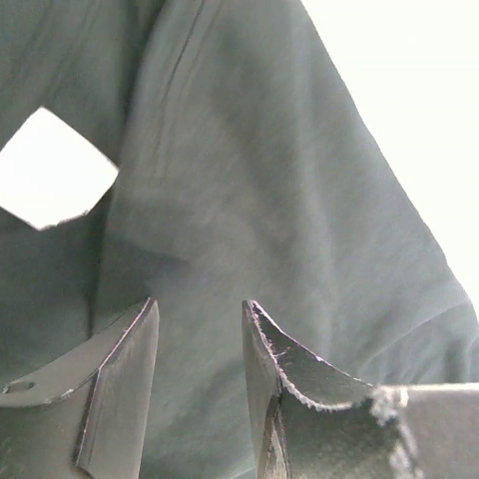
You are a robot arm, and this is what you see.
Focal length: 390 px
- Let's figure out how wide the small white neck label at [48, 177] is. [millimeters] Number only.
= 32
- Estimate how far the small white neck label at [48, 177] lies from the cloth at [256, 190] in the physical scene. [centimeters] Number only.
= 8.2
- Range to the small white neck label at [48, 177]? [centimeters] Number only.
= 12.6
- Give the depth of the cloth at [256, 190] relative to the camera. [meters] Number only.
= 0.166
